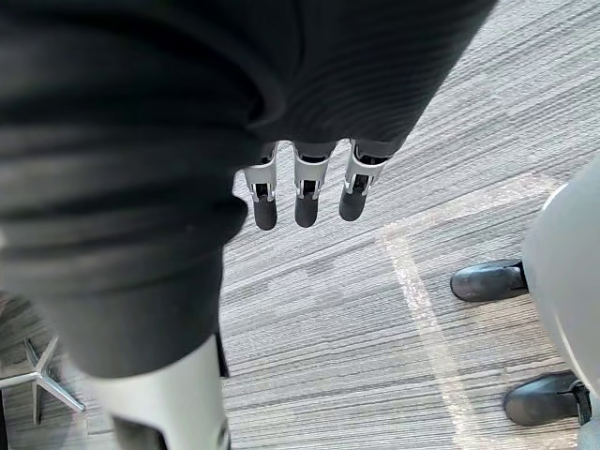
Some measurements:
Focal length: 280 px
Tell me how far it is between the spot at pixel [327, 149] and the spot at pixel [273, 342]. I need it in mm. Approximately 644mm
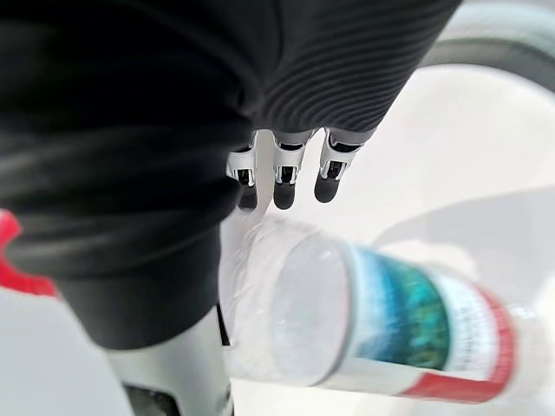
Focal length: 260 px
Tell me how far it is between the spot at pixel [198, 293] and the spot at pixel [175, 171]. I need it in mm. Approximately 32mm
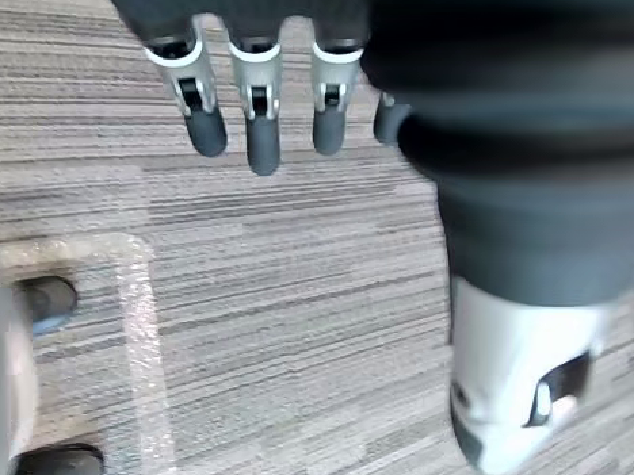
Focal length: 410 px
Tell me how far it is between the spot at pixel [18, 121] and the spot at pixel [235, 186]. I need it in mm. Approximately 282mm
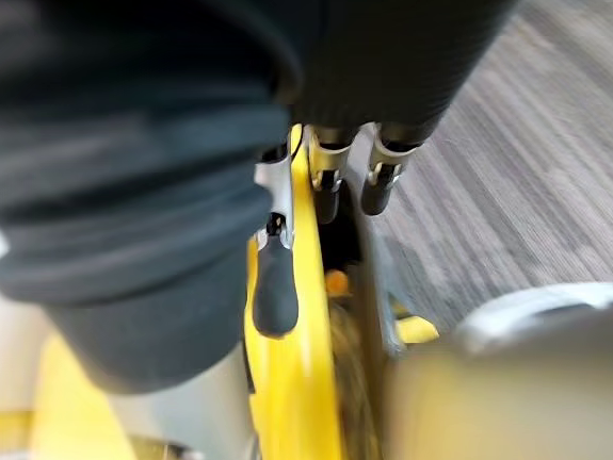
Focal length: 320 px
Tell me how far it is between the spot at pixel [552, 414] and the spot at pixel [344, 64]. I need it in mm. Approximately 115mm
